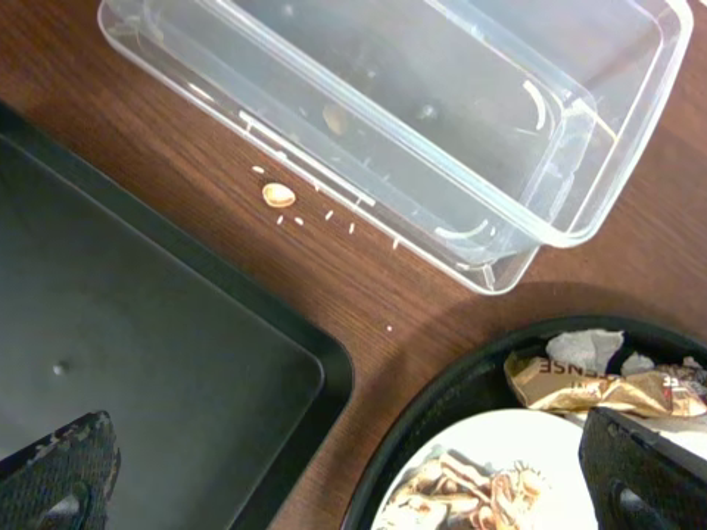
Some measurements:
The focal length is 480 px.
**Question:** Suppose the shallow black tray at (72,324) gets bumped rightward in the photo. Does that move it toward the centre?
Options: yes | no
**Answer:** yes

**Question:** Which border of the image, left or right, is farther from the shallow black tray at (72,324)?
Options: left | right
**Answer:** right

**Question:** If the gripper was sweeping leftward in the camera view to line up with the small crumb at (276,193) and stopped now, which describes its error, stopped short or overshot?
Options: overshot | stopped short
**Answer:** stopped short

